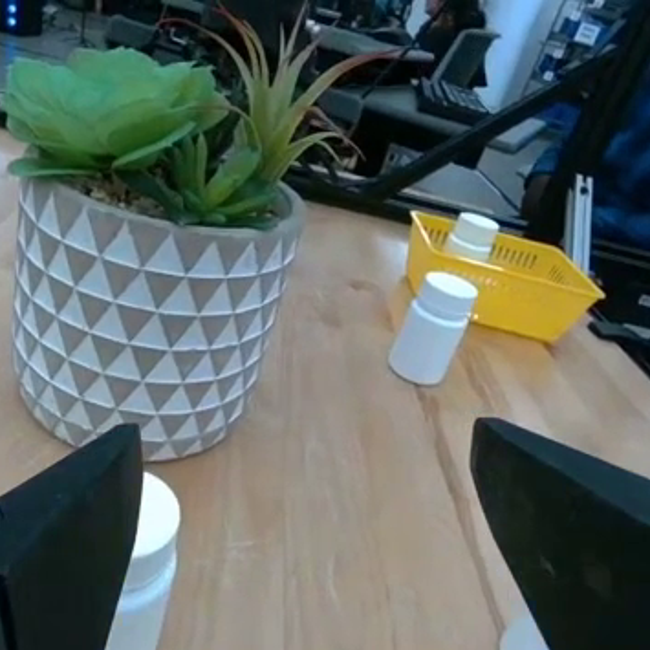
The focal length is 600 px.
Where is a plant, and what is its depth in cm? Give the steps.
Location: (103, 110)
Edges: (8, 116), (226, 106)
Span in the image = √((226 − 8)² + (116 − 106)²) = 218 px
Actual span ≈ 8.8 cm
Distance from the camera = focal length × actual span / span in the image = 600 × 8.8 / 218 = 24.2 cm
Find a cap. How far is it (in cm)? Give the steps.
Location: (156, 539)
Edges: (146, 582), (164, 481)
Span in the image = √((164 − 146)² + (582 − 481)²) = 103 px
Actual span ≈ 3.0 cm
Distance from the camera = focal length × actual span / span in the image = 600 × 3.0 / 103 = 17.5 cm
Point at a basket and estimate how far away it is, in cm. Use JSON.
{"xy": [539, 293], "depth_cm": 48.4}
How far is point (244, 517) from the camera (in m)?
0.270
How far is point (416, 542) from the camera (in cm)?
28.1
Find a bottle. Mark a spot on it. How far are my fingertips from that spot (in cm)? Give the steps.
Where the fingertips would meet: at (303, 439), depth ≈ 11.0 cm
Bottle: at (423, 348), depth ≈ 39.8 cm
Forward = object depth − fingertip depth = 39.8 − 11.0 = 28.8 cm
Right of the fingertips ≈ 10.8 cm
Down from the fingertips ≈ -1.0 cm
Distance = √(forward² + right² + down²) = √(28.8² + 10.8² + (-1.0)²) = 30.8 cm
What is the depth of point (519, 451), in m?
0.090
